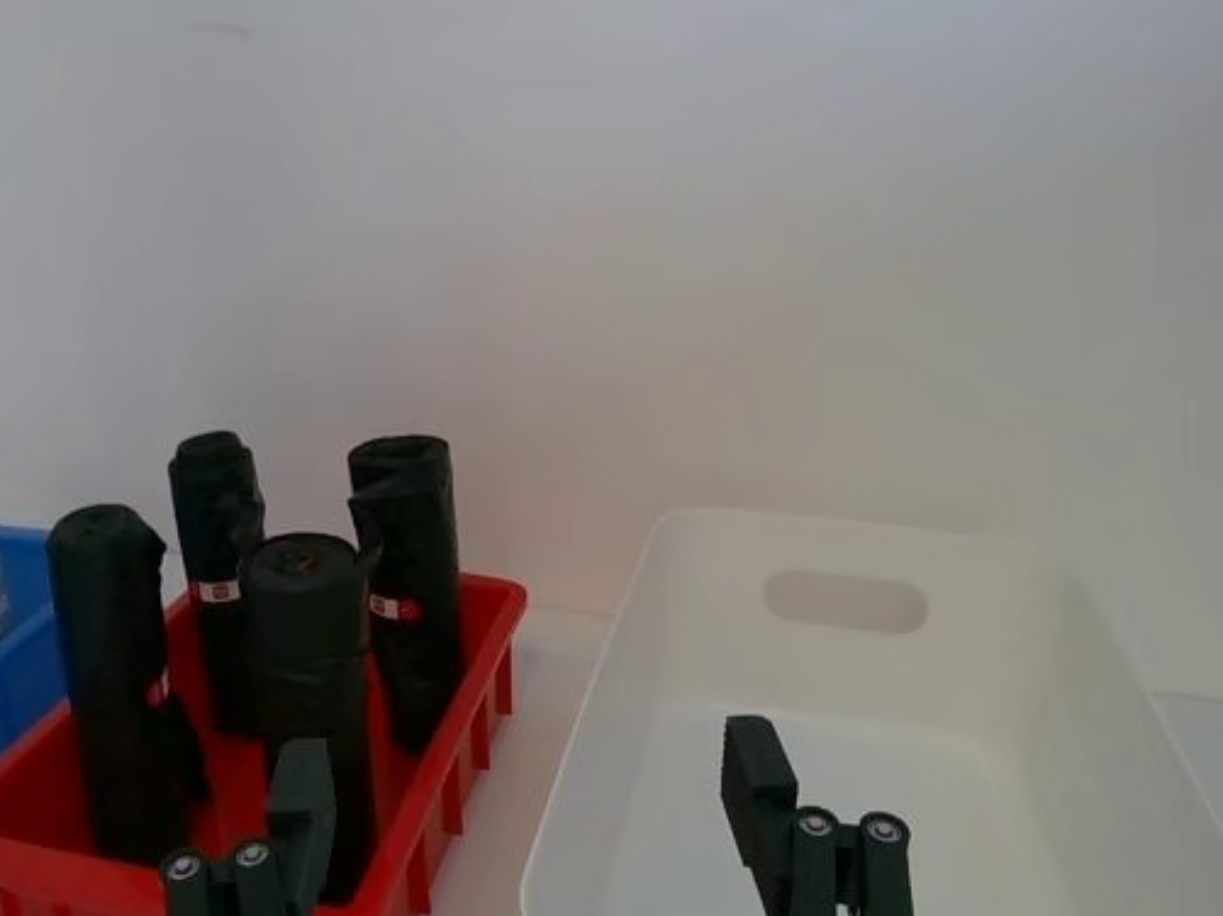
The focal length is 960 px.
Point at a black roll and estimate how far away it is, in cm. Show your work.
Location: (144, 773)
Endpoints: (70, 693), (166, 677)
Size in the image = sqrt((166 - 70)^2 + (693 - 677)^2) = 97 px
True size ≈ 3.7 cm
Depth = focal length * true size / size in the image = 960 * 3.7 / 97 = 36.6 cm
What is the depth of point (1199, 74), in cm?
42.8
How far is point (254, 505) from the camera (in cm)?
46.6
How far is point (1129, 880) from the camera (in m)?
0.329
